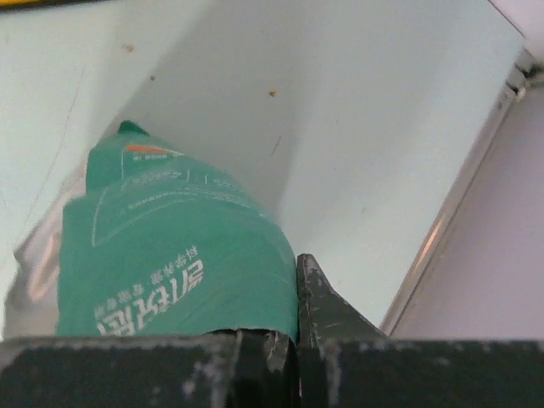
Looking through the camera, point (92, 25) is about 42.0 cm away.
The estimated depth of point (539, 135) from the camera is 58.0 cm.
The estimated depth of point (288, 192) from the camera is 50.4 cm.
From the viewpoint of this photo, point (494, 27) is 56.2 cm away.
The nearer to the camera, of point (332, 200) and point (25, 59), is point (25, 59).
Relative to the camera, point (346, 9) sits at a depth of 49.5 cm.
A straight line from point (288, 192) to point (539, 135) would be 37.4 cm long.
